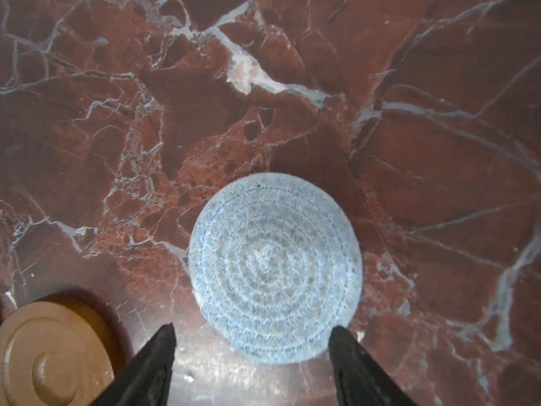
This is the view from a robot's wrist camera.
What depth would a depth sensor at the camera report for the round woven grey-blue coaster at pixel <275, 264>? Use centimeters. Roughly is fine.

14 cm.

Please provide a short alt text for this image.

Gripper above a round woven coaster on reddish-brown marble

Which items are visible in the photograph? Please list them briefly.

Woven coaster, round orange-brown object, black gripper fingers, marbled surface

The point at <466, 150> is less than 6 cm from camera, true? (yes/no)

No.

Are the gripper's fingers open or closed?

The gripper's fingers are open, with a gap between them.

